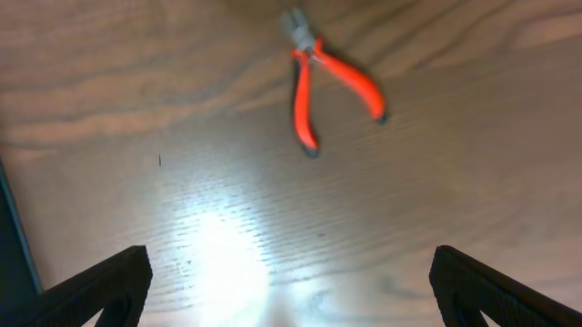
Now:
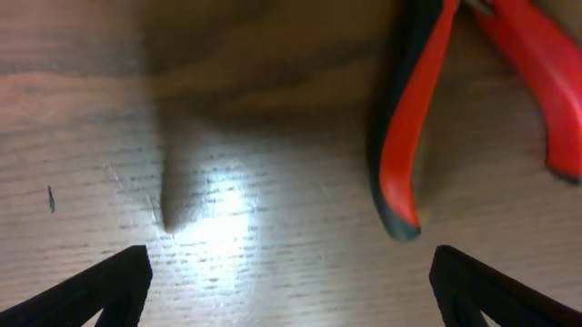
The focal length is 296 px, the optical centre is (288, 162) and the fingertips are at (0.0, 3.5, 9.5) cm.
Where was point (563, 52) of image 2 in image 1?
[350, 72]
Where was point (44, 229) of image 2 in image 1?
[155, 175]
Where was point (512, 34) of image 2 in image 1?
[331, 68]
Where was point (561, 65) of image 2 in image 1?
[352, 77]
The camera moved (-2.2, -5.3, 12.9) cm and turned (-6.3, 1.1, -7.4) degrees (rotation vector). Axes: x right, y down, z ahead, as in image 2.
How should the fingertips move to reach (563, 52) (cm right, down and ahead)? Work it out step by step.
Same point in image 1: (350, 72)
Lens distortion: small
With the camera's turn undone = (350, 72) rotated by (6.3, -1.1, 7.4) degrees = (360, 44)
Disparity in x = 360 - 563 = -203 px
Pixels from centre = 360 - 288 = 72 px
Depth = (focal length * move right - pixels from centre * move ahead) / disparity = (296 * (-2.2) - 72 * 12.9) / (-203) = (-651.2 - 928.8) / (-203) = -1580 / (-203) = 7.8 cm
Right of the camera = (x - centre x) * depth / focal length = (563 - 288) * 7.8 / 296 = 7.2 cm
Down from the camera = (y - centre y) * depth / focal length = (52 - 162) * 7.8 / 296 = -2.9 cm
Offset = (right, down, depth) - fingertips = (7.2, -2.9, 7.8) - (0.0, 3.5, 9.5) = (7.2, -6.4, -1.7) cm
If I closed now, would that point be between the fingertips? no
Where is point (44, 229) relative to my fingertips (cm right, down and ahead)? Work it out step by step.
Same point in image 1: (155, 175)
Lens distortion: small
With the camera's turn undone = (155, 175) rotated by (6.3, -1.1, 7.4) degrees = (149, 125)
Disparity in x = 149 - 44 = 105 px
Pixels from centre = 149 - 288 = -139 px
Depth = (focal length * move right - pixels from centre * move ahead) / disparity = (296 * (-2.2) - (-139) * 12.9) / 105 = (-651.2 - (-1793.1)) / 105 = 1141.9 / 105 = 10.9 cm
Right of the camera = (x - centre x) * depth / focal length = (44 - 288) * 10.9 / 296 = -9.0 cm
Down from the camera = (y - centre y) * depth / focal length = (229 - 162) * 10.9 / 296 = 2.5 cm
Offset = (right, down, depth) - fingertips = (-9.0, 2.5, 10.9) - (0.0, 3.5, 9.5) = (-9.0, -1.0, 1.4) cm
If I closed now, would that point be between the fingertips? no
